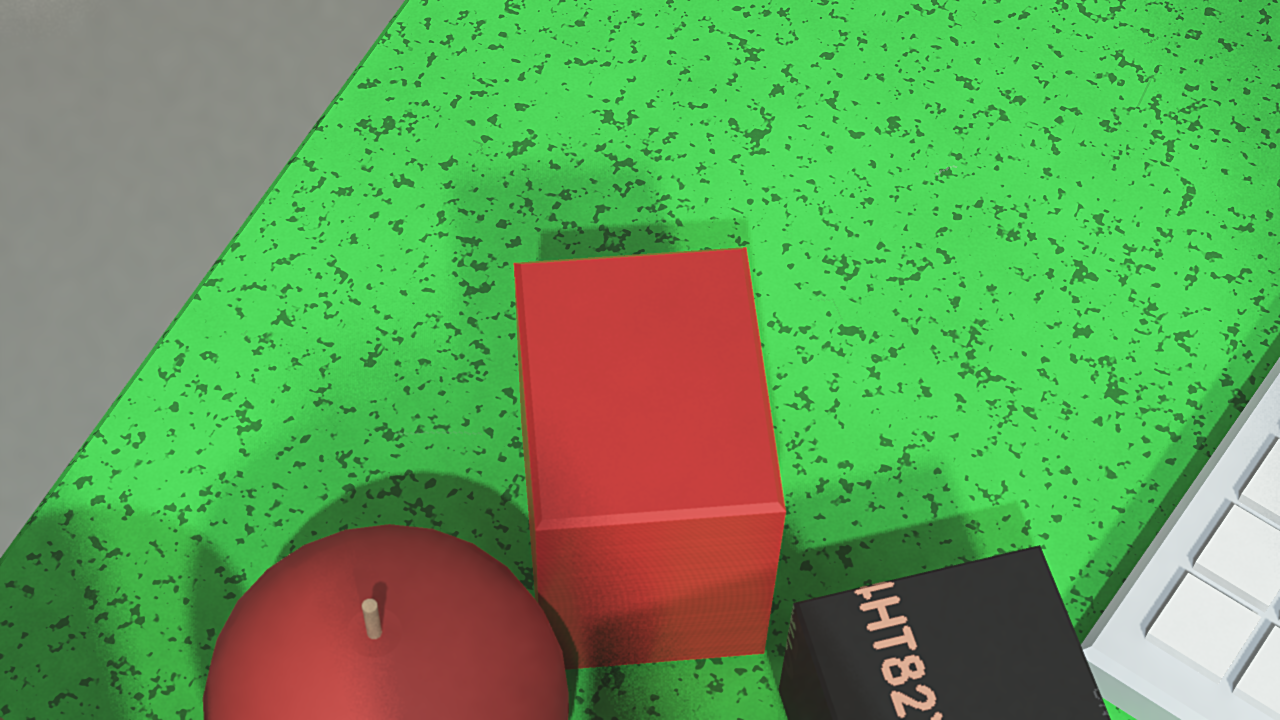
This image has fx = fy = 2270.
Answer this for the image: the point at [207, 655] closer to the camera than the point at [272, 682]? Reply YES or NO. NO
How much distance separates the camera from the block at [648, 455]? Spell it out. Forty centimetres
what is distance between the block at [648, 455] and the point at [272, 682]
Spell it out. Eight centimetres
I want to know how far the point at [723, 393] is from the camera. Spell it out. Forty-one centimetres
Camera-to-point at [1259, 665] range? Spell it out. Forty-three centimetres
